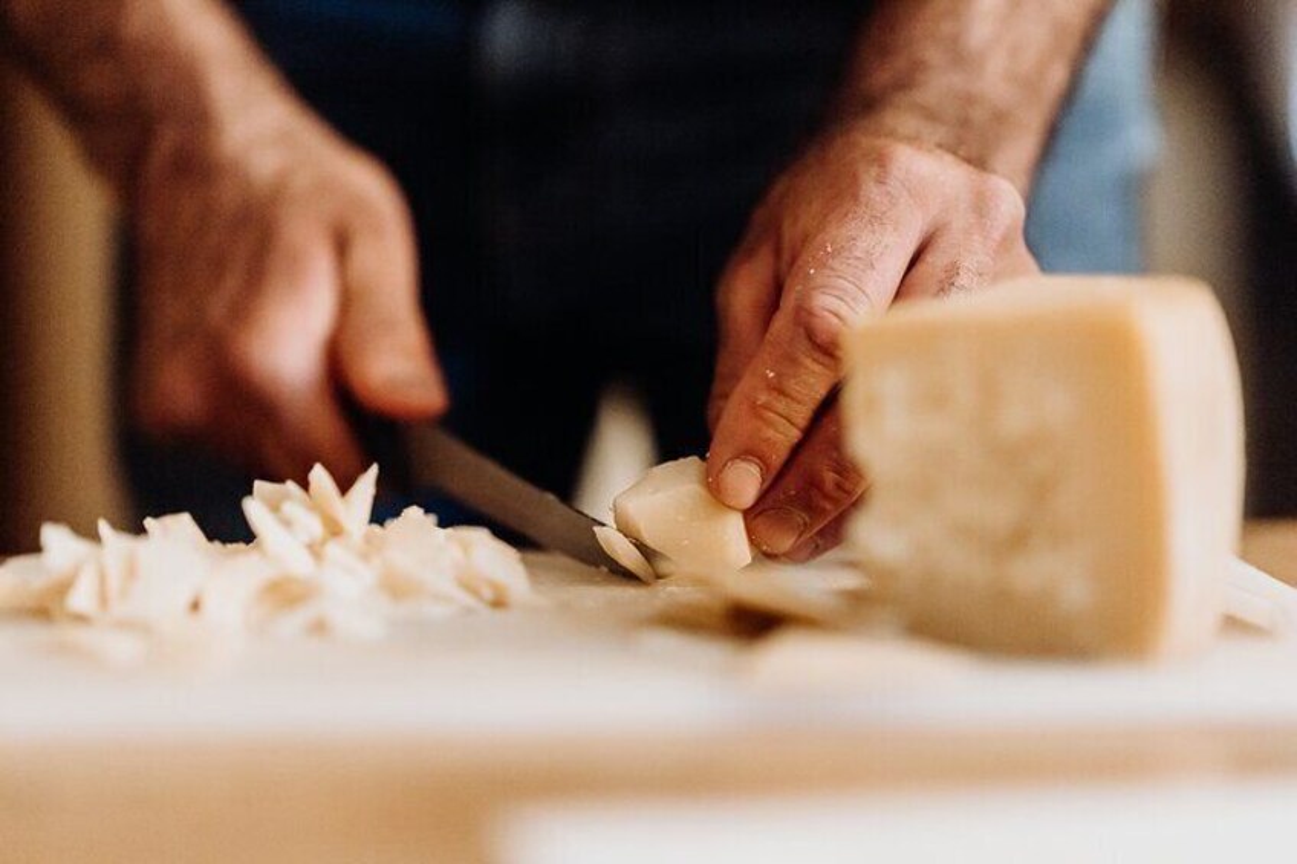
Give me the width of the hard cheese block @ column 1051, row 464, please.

9.4 centimeters.

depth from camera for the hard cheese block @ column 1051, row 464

49.1 centimeters.

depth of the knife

68.9 centimeters.

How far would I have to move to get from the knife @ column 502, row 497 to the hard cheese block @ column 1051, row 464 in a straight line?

24.4 centimeters.

